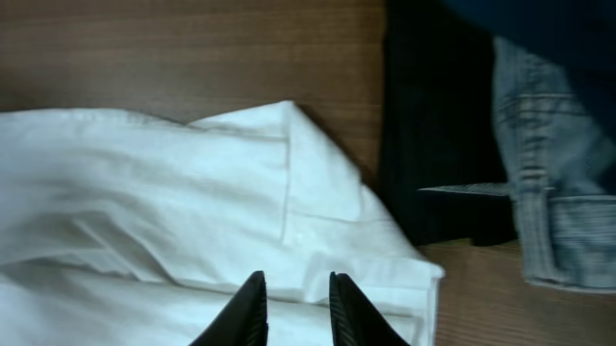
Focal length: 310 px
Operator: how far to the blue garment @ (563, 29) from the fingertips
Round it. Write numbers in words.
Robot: fourteen centimetres
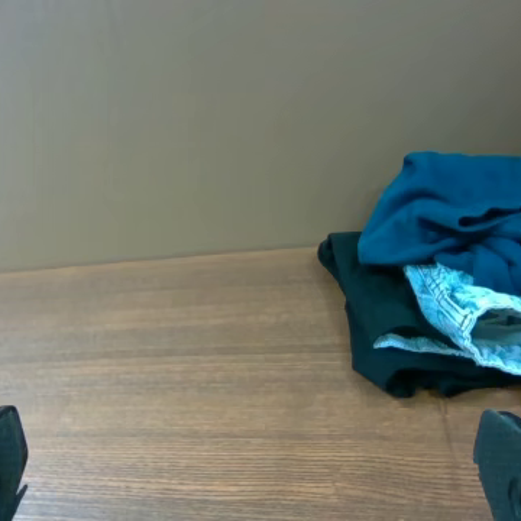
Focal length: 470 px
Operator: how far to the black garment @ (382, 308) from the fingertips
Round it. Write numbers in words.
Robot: thirty-three centimetres
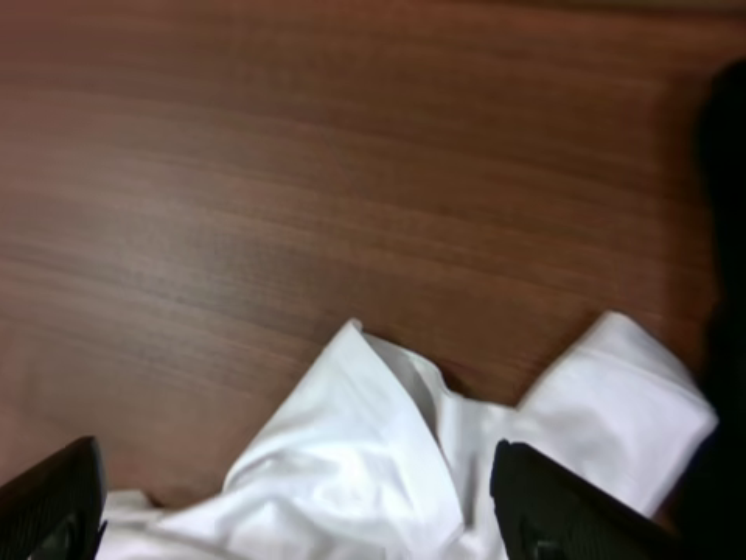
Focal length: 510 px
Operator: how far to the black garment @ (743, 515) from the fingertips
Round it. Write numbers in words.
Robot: twenty-three centimetres
